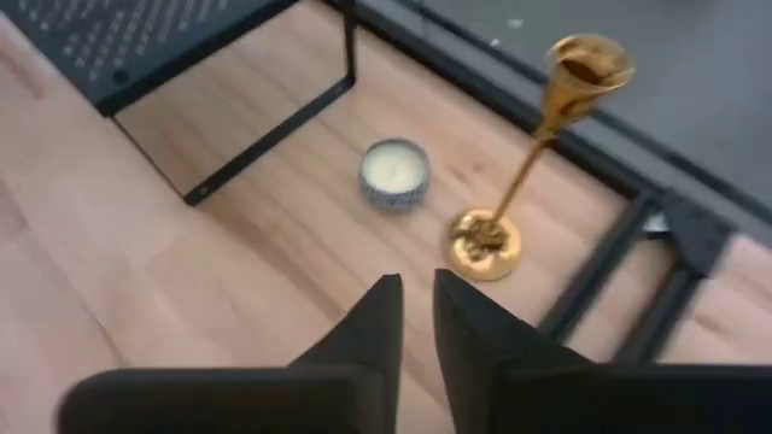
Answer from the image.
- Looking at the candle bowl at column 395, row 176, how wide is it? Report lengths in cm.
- Approximately 6.0 cm.
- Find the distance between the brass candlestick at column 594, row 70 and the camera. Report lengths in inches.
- 6.7 in or so.
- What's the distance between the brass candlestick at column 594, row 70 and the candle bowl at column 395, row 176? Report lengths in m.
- Straight line: 0.187 m.
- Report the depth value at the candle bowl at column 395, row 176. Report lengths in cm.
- I'd say 33.6 cm.
